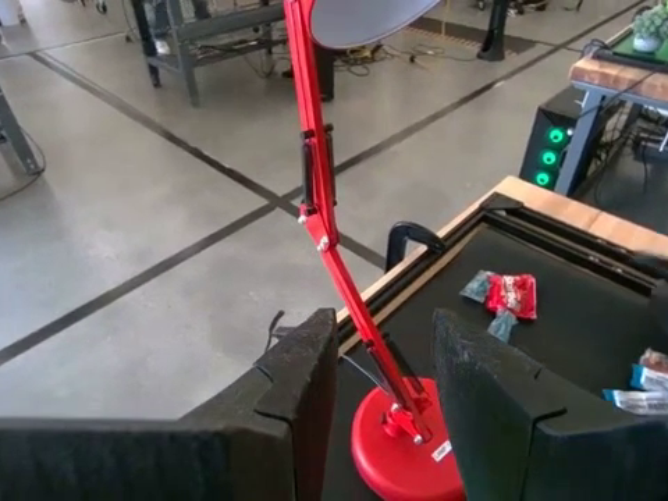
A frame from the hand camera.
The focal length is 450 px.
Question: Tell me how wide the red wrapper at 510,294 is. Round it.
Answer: The red wrapper at 510,294: about 0.07 metres.

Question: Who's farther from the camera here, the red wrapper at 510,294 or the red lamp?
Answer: It would be the red wrapper.

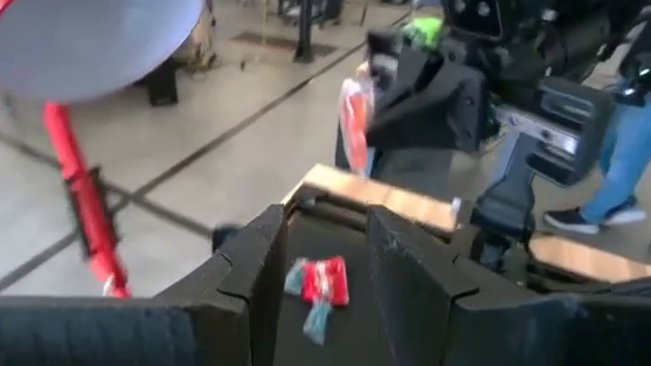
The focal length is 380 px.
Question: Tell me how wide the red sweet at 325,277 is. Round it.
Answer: The red sweet at 325,277: about 0.07 metres.

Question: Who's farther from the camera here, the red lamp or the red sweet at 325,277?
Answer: It would be the red sweet.

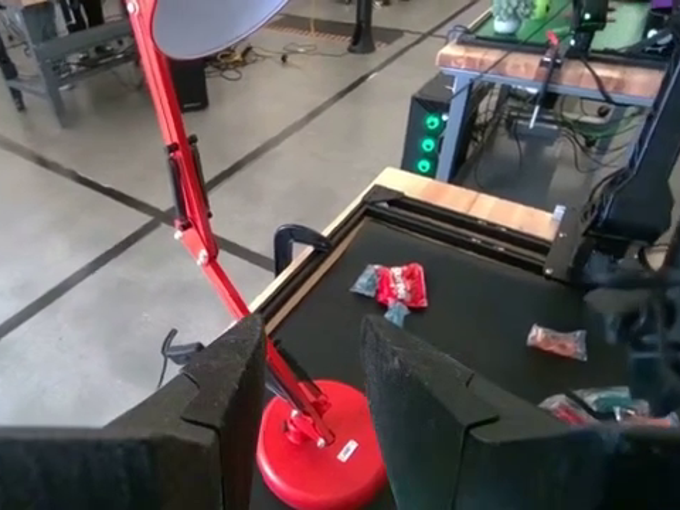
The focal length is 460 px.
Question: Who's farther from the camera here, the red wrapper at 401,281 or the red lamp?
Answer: It would be the red wrapper.

